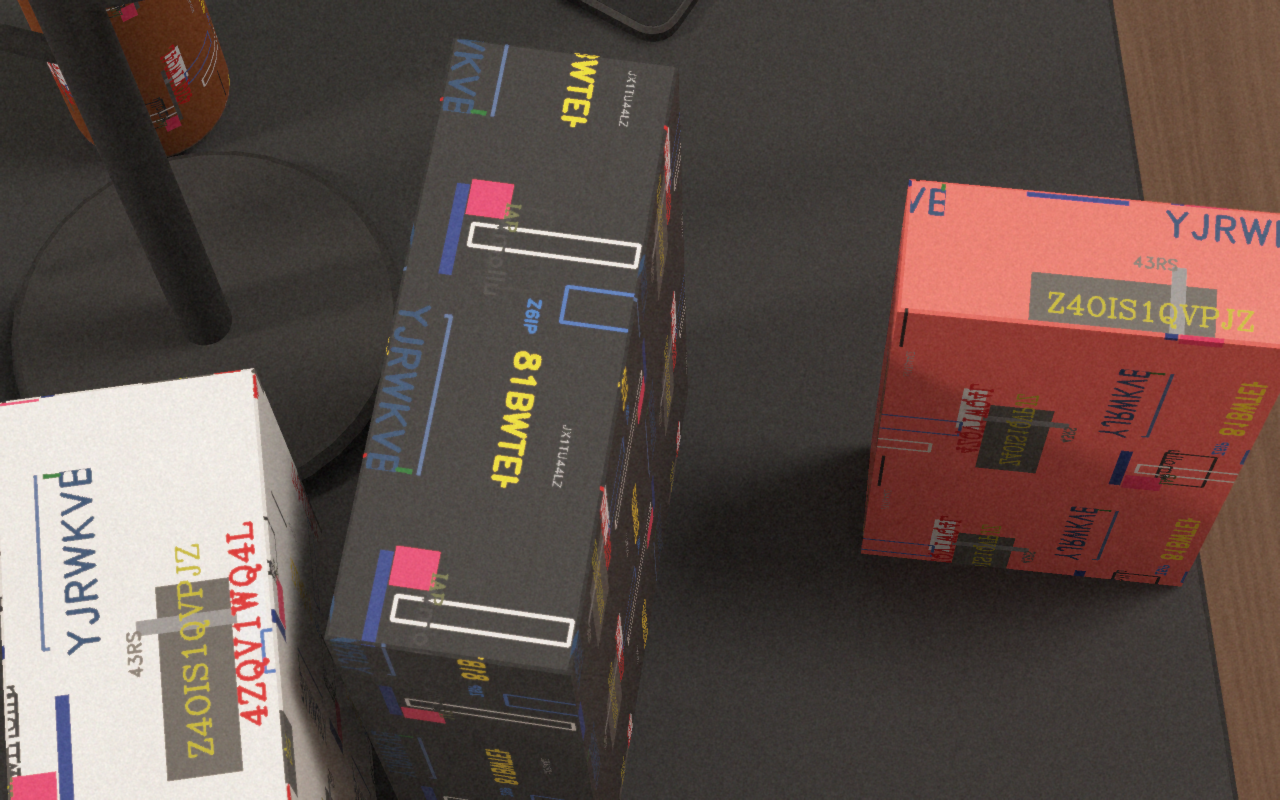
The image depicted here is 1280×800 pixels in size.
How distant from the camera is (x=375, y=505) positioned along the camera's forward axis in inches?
23.18

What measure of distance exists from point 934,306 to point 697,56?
255 millimetres

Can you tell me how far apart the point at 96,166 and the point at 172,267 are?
10.8 centimetres

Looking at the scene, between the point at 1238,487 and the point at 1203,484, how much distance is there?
3.211ft

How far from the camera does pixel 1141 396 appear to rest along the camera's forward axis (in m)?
0.662

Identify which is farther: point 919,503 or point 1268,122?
point 1268,122

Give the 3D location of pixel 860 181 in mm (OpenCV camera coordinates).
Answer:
(71, -71, 846)

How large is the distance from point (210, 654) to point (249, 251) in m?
0.263

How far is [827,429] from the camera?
2.666 feet

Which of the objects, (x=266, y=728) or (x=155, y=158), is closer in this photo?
(x=266, y=728)

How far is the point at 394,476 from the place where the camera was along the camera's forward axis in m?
0.591

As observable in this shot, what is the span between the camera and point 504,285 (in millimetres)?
609

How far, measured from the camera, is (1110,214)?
25.22 inches

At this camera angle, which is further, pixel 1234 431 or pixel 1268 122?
pixel 1268 122

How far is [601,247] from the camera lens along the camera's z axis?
612 mm

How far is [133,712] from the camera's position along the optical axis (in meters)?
0.581

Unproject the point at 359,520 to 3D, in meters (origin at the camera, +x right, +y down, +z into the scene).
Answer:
(-0.063, 0.027, 0.587)
